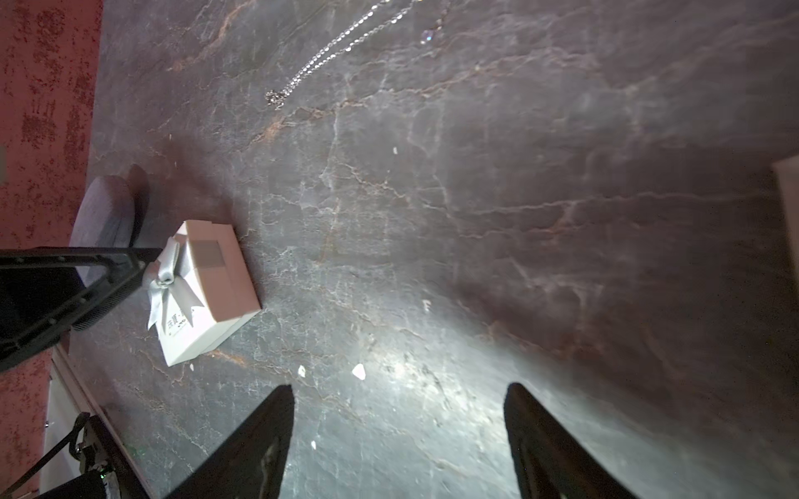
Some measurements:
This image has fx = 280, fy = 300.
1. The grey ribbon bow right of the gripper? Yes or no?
No.
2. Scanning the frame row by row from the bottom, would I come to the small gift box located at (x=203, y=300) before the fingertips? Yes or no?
No.
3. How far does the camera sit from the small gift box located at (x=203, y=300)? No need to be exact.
18 cm.
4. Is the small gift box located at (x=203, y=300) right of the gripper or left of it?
Left.
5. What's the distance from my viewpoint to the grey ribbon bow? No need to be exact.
20 cm.
